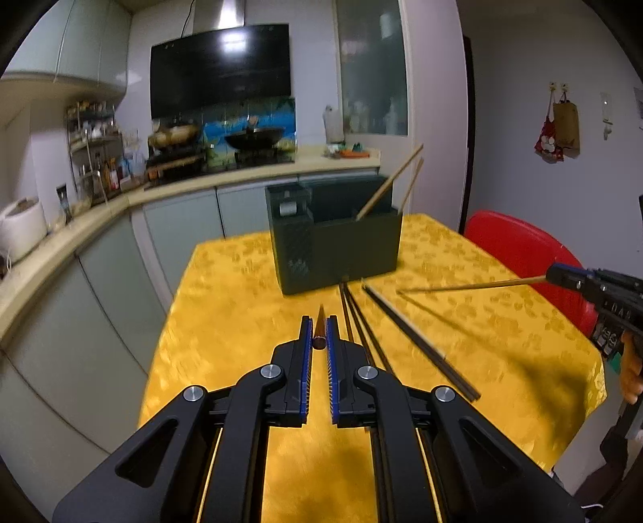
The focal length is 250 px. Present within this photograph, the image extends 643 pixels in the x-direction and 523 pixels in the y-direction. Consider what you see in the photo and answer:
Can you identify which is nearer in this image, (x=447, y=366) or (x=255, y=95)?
(x=447, y=366)

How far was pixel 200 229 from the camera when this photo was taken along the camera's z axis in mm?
1004

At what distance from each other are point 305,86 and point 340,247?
1.42 m

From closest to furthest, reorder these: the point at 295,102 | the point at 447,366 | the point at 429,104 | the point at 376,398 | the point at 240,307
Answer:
1. the point at 376,398
2. the point at 447,366
3. the point at 240,307
4. the point at 429,104
5. the point at 295,102

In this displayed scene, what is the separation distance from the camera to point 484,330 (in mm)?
288

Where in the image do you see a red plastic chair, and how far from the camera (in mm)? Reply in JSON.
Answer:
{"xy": [522, 249], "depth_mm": 670}

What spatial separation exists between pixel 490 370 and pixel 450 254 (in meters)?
0.31

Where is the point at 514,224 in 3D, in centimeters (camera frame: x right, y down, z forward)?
(70.1, -14.0, 67.6)

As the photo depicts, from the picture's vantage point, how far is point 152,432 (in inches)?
1.62

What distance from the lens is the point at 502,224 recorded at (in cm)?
71.3

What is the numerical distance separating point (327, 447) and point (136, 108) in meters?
1.82

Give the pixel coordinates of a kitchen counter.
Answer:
[101, 209]

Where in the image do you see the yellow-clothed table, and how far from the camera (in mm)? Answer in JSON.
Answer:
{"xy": [241, 305], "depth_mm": 370}

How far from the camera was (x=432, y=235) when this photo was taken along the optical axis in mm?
565

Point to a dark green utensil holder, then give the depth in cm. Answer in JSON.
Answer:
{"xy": [337, 241], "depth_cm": 36.5}

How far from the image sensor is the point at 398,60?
0.69 metres

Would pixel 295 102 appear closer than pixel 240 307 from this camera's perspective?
No

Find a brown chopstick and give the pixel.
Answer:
(320,341)

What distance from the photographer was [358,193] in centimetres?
38.3

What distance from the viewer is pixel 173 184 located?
0.91 meters

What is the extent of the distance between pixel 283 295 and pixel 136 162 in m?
1.41

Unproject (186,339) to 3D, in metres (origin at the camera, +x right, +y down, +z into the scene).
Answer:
(-0.189, 0.108, 0.304)
